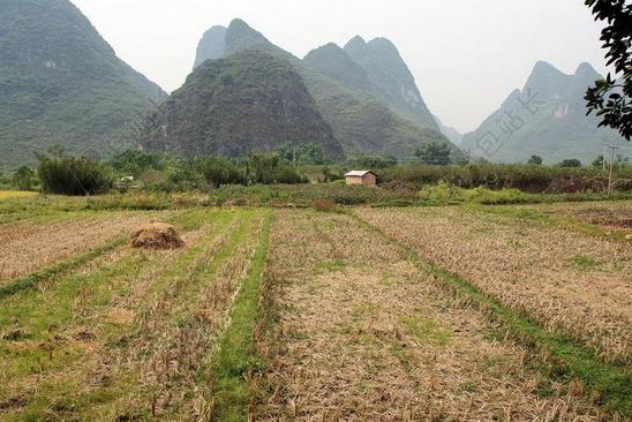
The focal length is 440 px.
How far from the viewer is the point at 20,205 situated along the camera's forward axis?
23.7 meters

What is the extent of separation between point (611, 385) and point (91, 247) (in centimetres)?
1237

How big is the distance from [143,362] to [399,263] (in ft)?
24.6

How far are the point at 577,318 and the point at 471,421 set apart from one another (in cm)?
386

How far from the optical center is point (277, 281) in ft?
31.0

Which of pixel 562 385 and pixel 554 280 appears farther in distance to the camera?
pixel 554 280

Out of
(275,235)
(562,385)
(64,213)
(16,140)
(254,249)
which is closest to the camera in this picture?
(562,385)

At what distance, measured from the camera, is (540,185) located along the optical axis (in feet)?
135

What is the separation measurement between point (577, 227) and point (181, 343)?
16.5 meters

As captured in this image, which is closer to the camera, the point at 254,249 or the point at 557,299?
the point at 557,299

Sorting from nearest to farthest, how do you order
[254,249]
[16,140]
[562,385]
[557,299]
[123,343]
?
[562,385] → [123,343] → [557,299] → [254,249] → [16,140]

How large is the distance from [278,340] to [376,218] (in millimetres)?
15032

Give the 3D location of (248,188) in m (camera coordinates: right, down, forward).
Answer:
(-5.26, -1.75, 34.33)

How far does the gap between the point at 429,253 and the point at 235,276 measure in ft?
18.6

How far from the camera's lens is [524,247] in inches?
538

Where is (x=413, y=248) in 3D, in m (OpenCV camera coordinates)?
(2.91, 1.12, 13.33)

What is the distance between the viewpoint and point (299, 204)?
27.6 m

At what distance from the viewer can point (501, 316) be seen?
7233 mm

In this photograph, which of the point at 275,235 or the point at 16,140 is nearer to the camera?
the point at 275,235

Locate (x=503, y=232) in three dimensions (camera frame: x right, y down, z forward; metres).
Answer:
(6.99, 0.79, 16.75)

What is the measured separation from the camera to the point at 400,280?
9885mm

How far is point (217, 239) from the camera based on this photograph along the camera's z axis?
1443cm

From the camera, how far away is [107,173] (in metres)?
35.4
